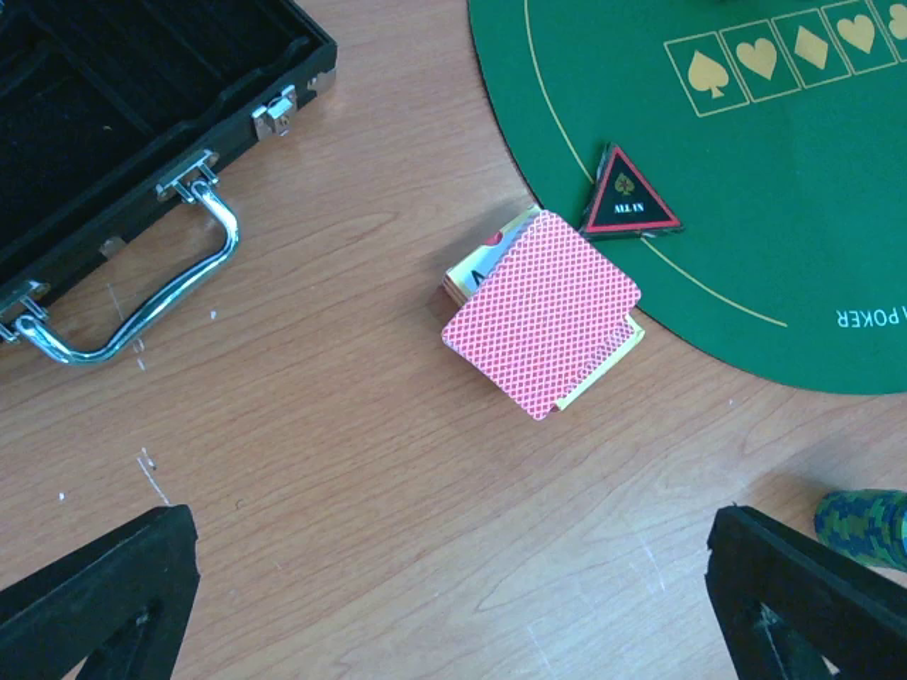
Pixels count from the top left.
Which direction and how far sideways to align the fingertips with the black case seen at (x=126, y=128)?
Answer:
158 millimeters to the left
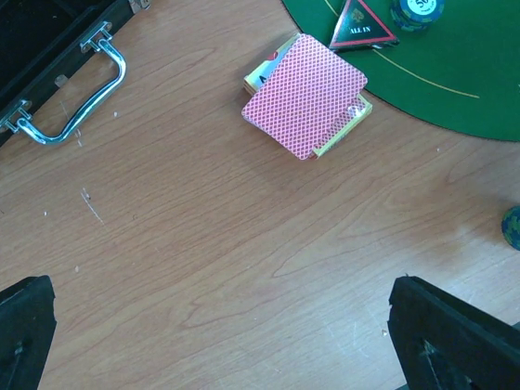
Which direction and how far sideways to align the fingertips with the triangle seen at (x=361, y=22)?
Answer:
126 millimeters to the right
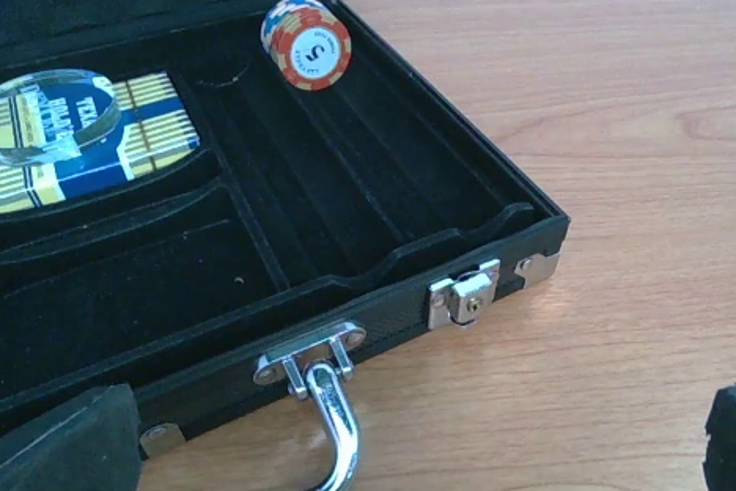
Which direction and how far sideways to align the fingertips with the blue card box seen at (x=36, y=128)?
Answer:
160 millimeters to the left
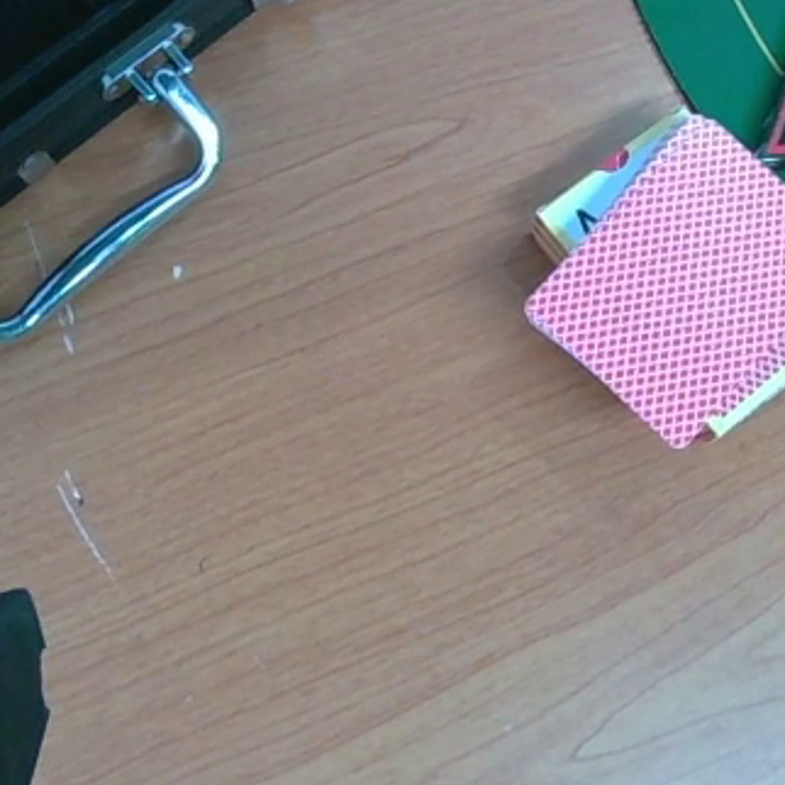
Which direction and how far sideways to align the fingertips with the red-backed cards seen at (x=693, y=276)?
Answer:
64 millimeters to the right
